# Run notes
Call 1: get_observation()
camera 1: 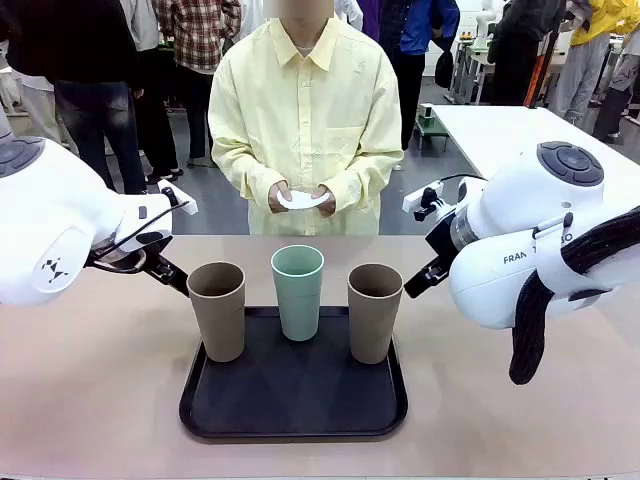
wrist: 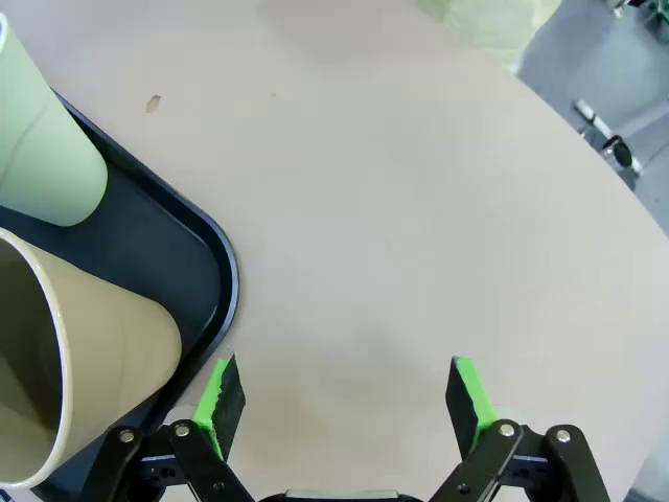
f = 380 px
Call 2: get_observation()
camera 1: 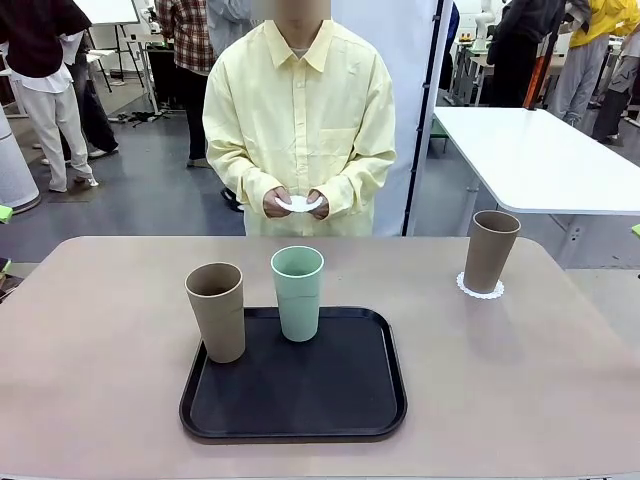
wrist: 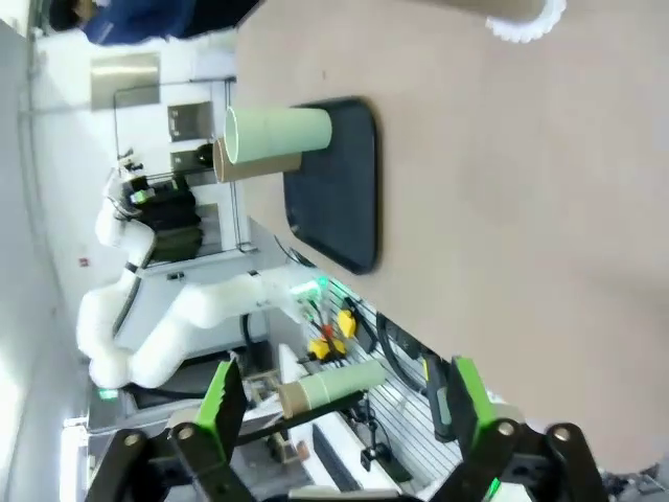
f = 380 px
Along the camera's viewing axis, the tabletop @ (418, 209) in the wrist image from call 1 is 10.5 in out.
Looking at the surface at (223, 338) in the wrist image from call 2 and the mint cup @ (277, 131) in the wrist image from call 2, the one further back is the surface at (223, 338) in the wrist image from call 2.
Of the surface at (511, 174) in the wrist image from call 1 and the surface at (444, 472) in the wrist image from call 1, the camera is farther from the surface at (511, 174) in the wrist image from call 1.
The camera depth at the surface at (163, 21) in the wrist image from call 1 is 10.5 in.
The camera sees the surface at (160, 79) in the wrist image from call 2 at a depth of 127.6 in.
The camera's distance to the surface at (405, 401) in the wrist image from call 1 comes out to 9.6 in.
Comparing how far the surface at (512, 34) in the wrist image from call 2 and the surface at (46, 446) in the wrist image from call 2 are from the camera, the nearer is the surface at (512, 34) in the wrist image from call 2.
